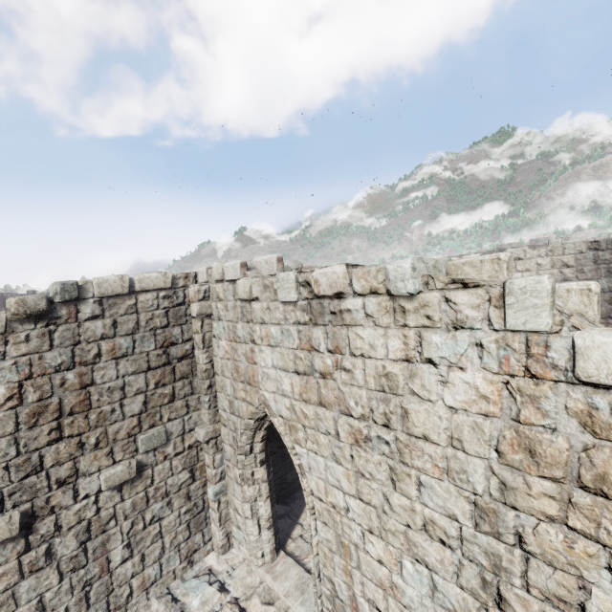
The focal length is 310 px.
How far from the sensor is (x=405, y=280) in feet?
11.0

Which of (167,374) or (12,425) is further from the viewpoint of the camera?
(167,374)

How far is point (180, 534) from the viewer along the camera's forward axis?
7.03 m

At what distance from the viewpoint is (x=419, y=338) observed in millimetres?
3432

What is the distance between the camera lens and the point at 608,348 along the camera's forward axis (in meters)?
2.26

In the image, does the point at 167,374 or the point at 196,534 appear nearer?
the point at 167,374

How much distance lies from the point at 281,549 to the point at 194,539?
208cm

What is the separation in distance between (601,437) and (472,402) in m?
0.93

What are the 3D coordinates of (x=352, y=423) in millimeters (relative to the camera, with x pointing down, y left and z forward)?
(1618, -641, 4227)

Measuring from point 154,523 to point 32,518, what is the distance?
7.37 ft

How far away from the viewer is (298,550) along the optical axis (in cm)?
735

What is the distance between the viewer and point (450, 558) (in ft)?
11.4

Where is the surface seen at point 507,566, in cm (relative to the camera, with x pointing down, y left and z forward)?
(258, -199, 303)

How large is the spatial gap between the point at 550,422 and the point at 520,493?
78 cm

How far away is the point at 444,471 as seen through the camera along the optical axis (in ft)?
11.0

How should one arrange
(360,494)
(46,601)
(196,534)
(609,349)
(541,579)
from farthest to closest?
(196,534) → (46,601) → (360,494) → (541,579) → (609,349)

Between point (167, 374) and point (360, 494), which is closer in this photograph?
point (360, 494)

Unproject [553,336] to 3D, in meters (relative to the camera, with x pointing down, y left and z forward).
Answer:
(0.25, -2.08, 2.57)

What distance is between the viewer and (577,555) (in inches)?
102

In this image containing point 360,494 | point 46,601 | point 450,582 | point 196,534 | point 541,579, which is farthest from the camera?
point 196,534

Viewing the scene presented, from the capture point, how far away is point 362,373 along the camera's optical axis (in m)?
4.03

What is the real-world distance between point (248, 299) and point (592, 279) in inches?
411

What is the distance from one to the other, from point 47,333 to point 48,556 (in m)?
3.94
